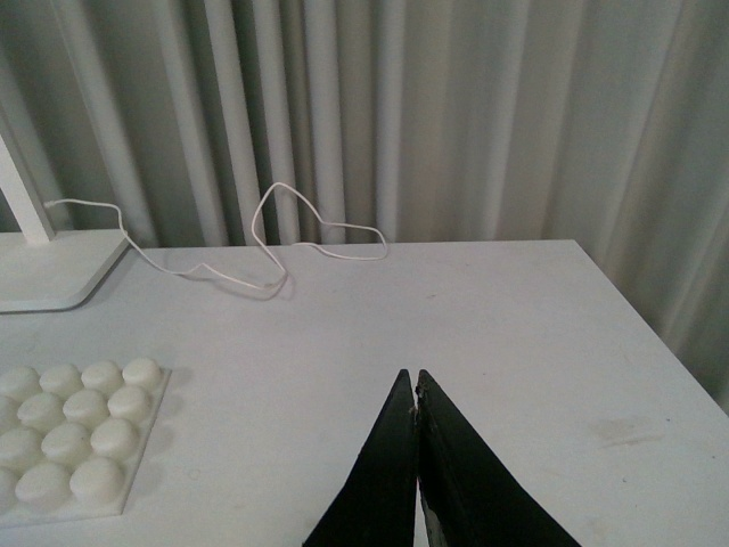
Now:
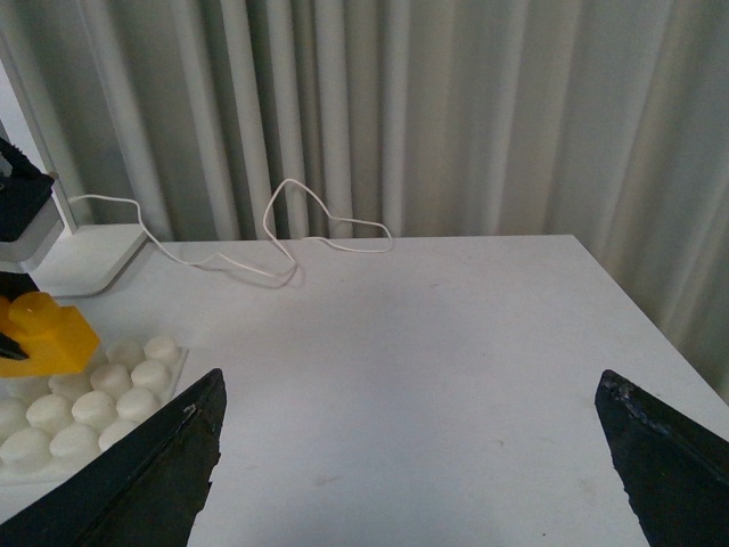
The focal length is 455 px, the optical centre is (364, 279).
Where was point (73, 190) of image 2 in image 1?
[50, 194]
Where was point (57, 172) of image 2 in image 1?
[32, 176]
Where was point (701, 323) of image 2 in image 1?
[703, 329]
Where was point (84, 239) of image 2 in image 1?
[62, 247]
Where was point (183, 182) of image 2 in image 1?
[167, 185]
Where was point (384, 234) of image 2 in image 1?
[378, 239]
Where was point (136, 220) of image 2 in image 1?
[116, 225]
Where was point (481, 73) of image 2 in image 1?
[480, 71]
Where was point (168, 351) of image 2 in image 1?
[148, 374]
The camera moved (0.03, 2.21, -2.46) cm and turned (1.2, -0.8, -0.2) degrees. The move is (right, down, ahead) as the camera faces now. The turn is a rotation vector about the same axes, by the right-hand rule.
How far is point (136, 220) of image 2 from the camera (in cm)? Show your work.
Same point in image 1: (116, 225)
Lens distortion: small
Without the rotation = (116, 225) rotated by (-1.2, 0.8, 0.2) degrees = (125, 234)
Shift in y = 234 - 220 = 14 px
Pixels from centre = 234 - 279 = -45 px
Depth = (focal length * move down - pixels from centre * move ahead) / shift = (455 * 2.21 - (-45) * (-2.46)) / 14 = (1005.55 - 110.7) / 14 = 894.85 / 14 = 63.9 cm
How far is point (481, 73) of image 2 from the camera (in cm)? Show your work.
Same point in image 1: (480, 71)
Lens distortion: small
Without the rotation = (480, 71) rotated by (-1.2, 0.8, 0.2) degrees = (486, 82)
Shift in y = 82 - 73 = 9 px, too small to triangulate
Depth by eye: about 55.6 cm
